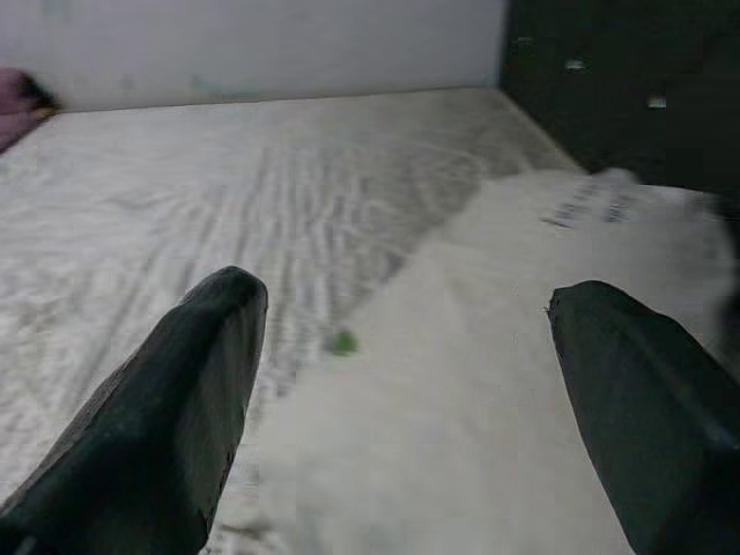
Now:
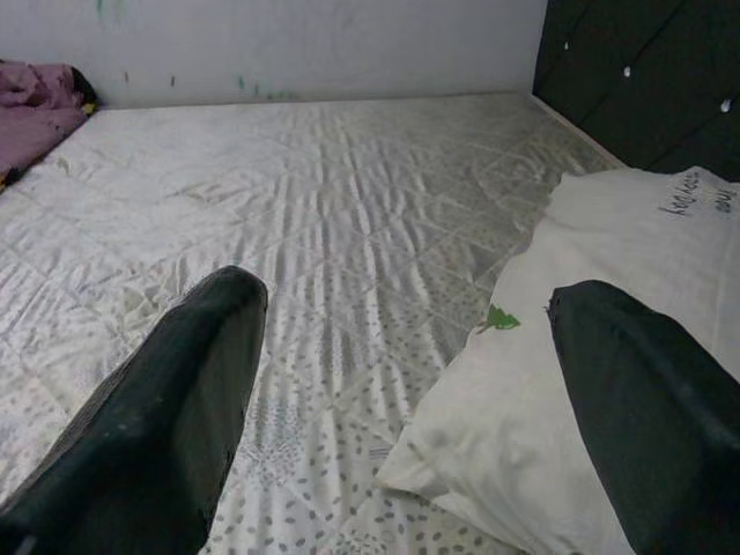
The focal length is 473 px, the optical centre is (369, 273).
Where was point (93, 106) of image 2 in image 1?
[48, 111]
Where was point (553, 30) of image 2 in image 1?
[512, 21]
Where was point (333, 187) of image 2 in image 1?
[264, 193]
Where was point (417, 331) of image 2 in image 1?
[305, 346]
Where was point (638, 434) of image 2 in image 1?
on the gripper
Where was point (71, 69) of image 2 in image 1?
[19, 74]
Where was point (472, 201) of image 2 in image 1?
[403, 205]
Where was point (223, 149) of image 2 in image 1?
[166, 153]
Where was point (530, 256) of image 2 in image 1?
[406, 272]
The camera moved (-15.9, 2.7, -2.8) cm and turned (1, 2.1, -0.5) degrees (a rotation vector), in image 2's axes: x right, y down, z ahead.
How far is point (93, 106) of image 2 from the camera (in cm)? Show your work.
Same point in image 1: (48, 111)
Lens distortion: small
Without the rotation = (48, 111) rotated by (-1, -2.1, 0.5) degrees = (25, 113)
Disparity in x = 25 - 93 = -68 px
Pixels from centre = 25 - 369 = -344 px
Depth = (focal length * move right - pixels from centre * move ahead) / disparity = (473 * (-15.9) - (-344) * (-2.8)) / (-68) = (-7520.7 - 963.2) / (-68) = -8483.9 / (-68) = 124.8 cm
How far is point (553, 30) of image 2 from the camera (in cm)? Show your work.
Same point in image 1: (512, 21)
Lens distortion: small
Without the rotation = (512, 21) rotated by (-1, -2.1, 0.5) degrees = (494, 35)
Disparity in x = 494 - 553 = -59 px
Pixels from centre = 494 - 369 = 125 px
Depth = (focal length * move right - pixels from centre * move ahead) / disparity = (473 * (-15.9) - 125 * (-2.8)) / (-59) = (-7520.7 - (-350)) / (-59) = -7170.7 / (-59) = 121.5 cm
